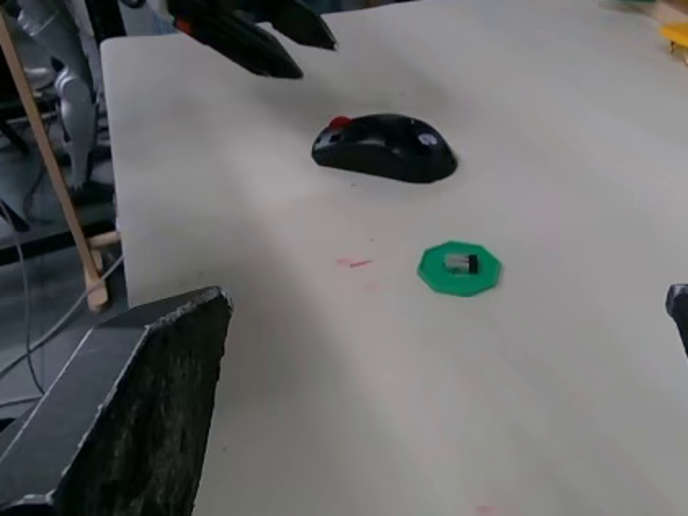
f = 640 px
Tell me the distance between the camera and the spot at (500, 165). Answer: Maybe 46.2 centimetres.
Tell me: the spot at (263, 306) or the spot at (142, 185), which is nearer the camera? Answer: Closer: the spot at (263, 306)
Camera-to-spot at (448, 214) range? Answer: Depth: 41.7 centimetres.
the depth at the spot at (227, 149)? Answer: The spot at (227, 149) sits about 51.3 centimetres away.
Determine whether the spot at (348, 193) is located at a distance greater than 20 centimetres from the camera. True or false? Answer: True.
